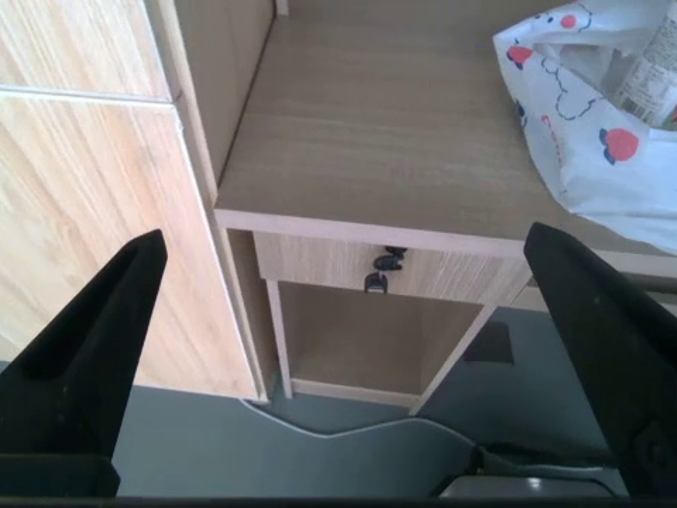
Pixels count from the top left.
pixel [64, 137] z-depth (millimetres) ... 372
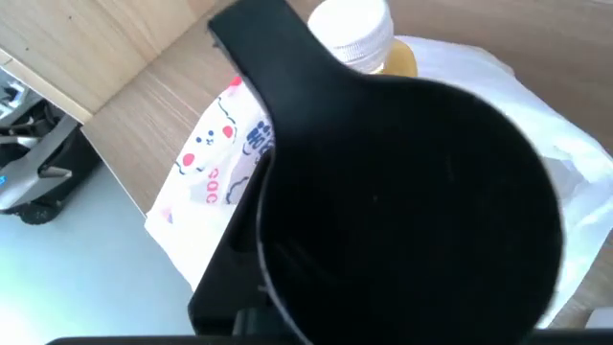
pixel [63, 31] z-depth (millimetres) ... 408
